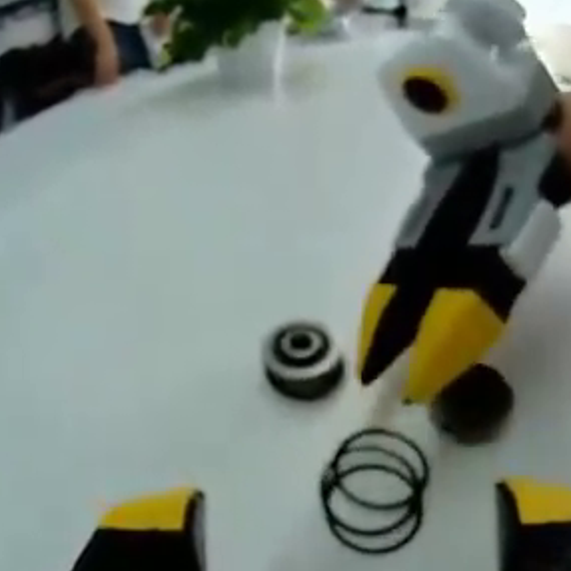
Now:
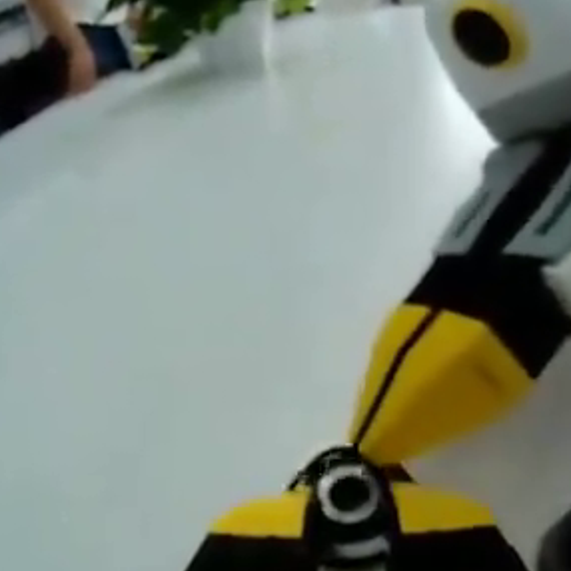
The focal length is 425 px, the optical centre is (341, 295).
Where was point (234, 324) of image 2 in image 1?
[244, 263]
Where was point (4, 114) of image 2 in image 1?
[25, 98]
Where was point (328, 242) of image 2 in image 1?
[313, 218]
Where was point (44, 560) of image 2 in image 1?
[92, 402]
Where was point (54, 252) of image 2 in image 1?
[100, 213]
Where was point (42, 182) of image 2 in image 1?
[79, 161]
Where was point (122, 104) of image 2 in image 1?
[143, 102]
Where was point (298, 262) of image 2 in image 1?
[291, 229]
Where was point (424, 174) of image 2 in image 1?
[390, 178]
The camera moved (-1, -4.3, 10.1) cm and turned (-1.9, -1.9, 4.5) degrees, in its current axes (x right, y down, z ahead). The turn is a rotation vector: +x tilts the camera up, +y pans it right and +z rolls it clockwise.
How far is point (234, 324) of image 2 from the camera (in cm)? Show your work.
Same point in image 1: (244, 263)
Lens distortion: small
With the camera's turn undone = (244, 263) rotated by (1.9, 1.9, -4.5) degrees = (256, 256)
Disparity in y = 256 - 324 = -68 px
Pixels from centre = 256 - 295 = -39 px
Depth = (focal length * move down - pixels from centre * move ahead) / disparity = (425 * (-4.3) - (-39) * 10.1) / (-68) = (-1827.5 - (-393.9)) / (-68) = -1433.6 / (-68) = 21.1 cm
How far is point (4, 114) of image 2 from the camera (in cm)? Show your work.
Same point in image 1: (25, 98)
Lens distortion: too large to triangulate
Depth by eye: about 110.3 cm
